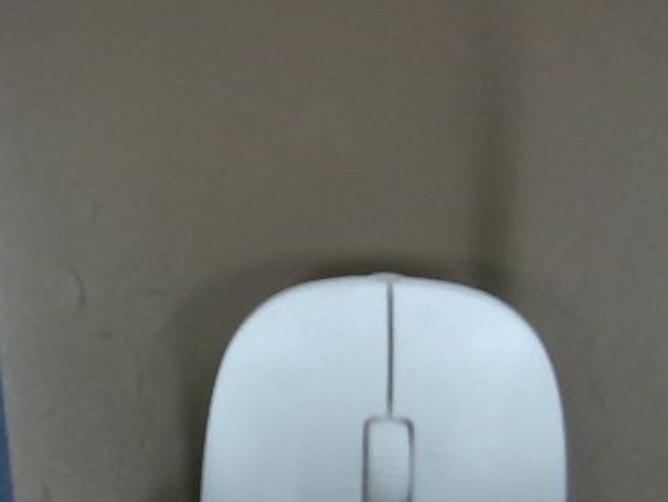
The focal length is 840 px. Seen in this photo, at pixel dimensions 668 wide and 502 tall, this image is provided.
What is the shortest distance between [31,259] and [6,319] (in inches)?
0.47

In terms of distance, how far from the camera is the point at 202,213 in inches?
5.56

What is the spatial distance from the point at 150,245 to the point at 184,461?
0.133 feet

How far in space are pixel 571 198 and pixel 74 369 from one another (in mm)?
91

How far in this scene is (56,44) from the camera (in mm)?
135

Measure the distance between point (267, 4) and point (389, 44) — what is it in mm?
20

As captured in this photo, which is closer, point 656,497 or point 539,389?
point 539,389

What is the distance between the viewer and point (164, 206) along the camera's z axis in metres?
0.141

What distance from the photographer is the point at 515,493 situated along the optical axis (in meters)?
0.133

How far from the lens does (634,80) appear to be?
5.49 inches

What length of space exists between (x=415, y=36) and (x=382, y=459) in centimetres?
6.7

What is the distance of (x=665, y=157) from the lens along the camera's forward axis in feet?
0.466

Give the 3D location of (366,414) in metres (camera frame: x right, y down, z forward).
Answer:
(0.005, 0.026, 0.130)

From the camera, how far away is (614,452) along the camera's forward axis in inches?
5.99

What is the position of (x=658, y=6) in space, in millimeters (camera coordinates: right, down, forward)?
(51, -38, 137)

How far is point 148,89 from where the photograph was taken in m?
0.137

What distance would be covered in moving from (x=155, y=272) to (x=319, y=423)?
3.9 cm

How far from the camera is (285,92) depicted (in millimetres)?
138

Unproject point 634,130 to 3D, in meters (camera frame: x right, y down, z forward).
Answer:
(0.049, -0.019, 0.141)
